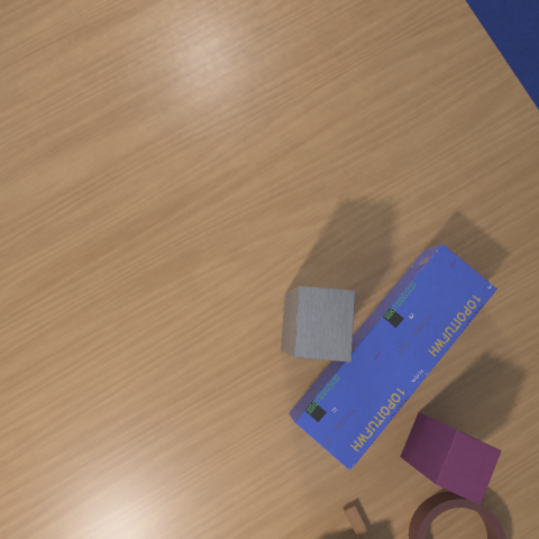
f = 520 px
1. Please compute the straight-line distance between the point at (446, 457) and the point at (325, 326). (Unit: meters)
0.164 metres
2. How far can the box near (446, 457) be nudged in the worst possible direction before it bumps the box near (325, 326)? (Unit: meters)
0.118 metres
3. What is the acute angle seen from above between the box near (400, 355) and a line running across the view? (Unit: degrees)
50°
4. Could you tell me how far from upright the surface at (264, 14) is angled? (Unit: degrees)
90°
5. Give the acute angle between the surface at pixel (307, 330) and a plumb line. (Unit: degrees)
90°
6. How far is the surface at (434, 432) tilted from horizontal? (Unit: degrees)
90°
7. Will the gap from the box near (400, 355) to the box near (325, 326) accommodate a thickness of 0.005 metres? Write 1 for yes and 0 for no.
1
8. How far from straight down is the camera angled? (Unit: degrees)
8°
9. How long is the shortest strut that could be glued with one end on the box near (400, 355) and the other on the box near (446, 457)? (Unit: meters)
0.035 metres
